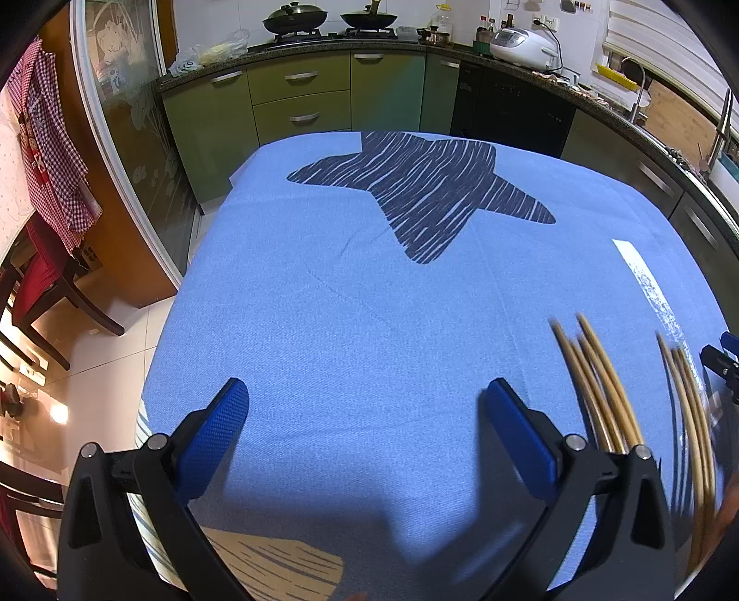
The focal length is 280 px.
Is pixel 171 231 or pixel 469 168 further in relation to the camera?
pixel 171 231

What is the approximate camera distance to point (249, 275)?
15.4cm

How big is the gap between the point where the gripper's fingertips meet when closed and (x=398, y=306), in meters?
0.04

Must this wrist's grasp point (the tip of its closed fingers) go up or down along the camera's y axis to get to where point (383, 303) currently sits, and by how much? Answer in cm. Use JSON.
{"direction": "up", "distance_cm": 3.5}

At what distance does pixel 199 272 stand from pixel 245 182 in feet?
0.35

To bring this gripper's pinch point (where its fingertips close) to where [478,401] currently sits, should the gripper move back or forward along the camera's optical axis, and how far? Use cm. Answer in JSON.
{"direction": "back", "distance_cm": 1.8}

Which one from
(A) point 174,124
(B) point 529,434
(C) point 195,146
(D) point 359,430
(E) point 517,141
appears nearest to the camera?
(B) point 529,434

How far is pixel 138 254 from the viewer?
0.78m

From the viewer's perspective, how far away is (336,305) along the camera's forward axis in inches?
5.58

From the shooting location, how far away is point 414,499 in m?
0.09

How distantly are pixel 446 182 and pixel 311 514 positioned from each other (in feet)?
0.78

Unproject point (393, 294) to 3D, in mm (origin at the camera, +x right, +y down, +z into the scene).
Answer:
(14, -5, 146)

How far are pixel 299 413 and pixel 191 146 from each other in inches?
56.89

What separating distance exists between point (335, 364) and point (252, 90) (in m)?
1.35

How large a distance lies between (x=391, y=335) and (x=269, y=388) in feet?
0.20

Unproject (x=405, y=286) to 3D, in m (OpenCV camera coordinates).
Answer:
(0.020, -0.009, 0.149)

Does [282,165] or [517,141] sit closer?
[282,165]

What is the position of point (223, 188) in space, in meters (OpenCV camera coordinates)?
(-0.759, -0.610, 1.288)

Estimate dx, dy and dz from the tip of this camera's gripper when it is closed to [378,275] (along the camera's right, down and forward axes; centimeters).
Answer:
(0.7, -5.0, 2.3)

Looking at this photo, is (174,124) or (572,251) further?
(174,124)

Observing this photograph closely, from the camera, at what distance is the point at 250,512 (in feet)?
0.27

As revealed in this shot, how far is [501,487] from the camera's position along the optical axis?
9.0cm

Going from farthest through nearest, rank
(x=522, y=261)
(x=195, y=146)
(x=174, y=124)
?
(x=195, y=146)
(x=174, y=124)
(x=522, y=261)

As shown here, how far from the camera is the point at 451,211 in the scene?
18.9 cm

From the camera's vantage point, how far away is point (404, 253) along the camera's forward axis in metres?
0.16

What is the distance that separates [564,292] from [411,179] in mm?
144

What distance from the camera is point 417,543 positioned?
3.08 inches
